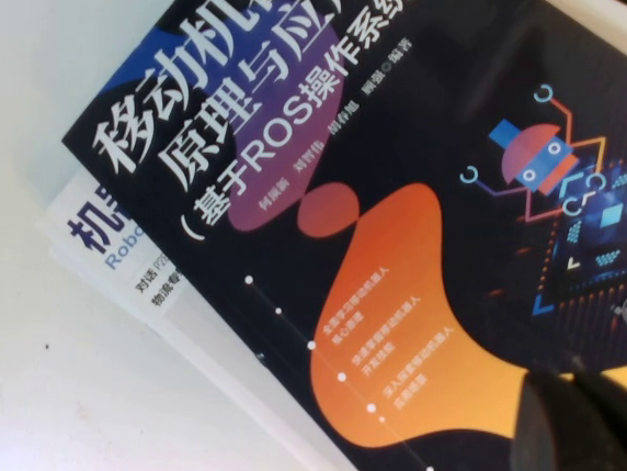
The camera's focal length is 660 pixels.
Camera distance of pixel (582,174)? 24.1cm
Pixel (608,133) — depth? 24.1cm
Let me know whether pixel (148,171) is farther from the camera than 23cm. yes
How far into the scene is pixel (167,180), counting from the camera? 29.3cm
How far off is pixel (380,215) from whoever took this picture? 26.0cm
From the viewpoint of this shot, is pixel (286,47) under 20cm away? no
